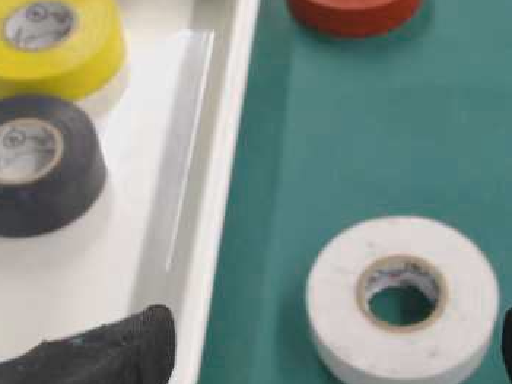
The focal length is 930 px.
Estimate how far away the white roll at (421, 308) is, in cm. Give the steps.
True span ~ 7.5 cm
Endpoints: (307, 308), (498, 308)
Apparent span = 498 - 307 = 191 px
Distance from the camera = focal length * true span / apparent span = 930 * 7.5 / 191 = 36.5 cm
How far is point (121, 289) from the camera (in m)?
0.394
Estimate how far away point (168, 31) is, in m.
0.476
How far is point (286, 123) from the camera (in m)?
0.445
